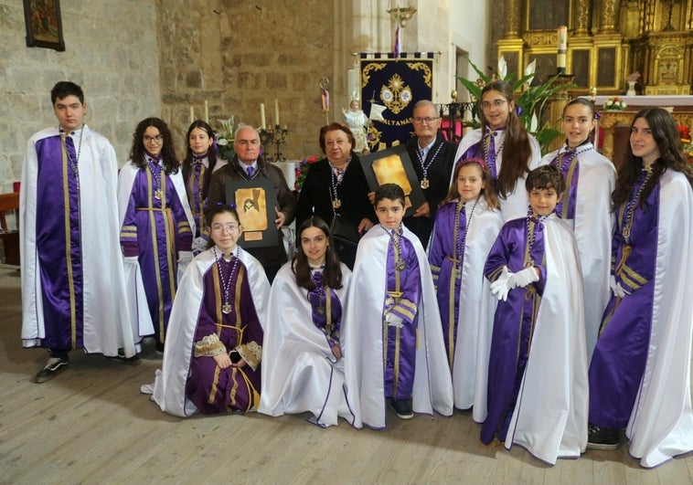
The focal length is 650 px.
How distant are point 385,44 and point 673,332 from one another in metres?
5.59

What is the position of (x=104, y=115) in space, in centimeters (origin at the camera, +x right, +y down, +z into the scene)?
(-326, -171, 873)

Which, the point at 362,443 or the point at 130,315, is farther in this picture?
the point at 130,315

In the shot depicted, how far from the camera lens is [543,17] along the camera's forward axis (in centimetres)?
1219

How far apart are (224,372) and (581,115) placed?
2.50 m

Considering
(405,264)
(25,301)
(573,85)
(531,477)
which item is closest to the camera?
(531,477)

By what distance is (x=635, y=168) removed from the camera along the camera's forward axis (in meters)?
3.31

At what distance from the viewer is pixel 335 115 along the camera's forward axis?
821 centimetres

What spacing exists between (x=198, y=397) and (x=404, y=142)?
348cm

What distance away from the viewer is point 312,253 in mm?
3822

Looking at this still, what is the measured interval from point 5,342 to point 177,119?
5141 mm

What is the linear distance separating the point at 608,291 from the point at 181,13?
7.68 metres

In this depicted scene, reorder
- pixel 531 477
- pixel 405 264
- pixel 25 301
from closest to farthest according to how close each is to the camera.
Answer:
pixel 531 477 < pixel 405 264 < pixel 25 301

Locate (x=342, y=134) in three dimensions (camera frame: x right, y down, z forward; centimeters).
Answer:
(-3, -70, 423)

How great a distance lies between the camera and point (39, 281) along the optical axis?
171 inches

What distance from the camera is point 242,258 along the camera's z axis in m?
3.99

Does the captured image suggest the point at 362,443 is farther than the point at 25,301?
No

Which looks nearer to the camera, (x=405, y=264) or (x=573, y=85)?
(x=405, y=264)

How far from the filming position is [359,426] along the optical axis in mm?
3609

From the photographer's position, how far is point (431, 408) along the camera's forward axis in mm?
3762

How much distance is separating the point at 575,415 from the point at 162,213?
2.99 meters

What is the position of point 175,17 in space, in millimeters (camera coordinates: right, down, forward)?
(-2438, -3216, 9266)

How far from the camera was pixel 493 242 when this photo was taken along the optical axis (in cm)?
368
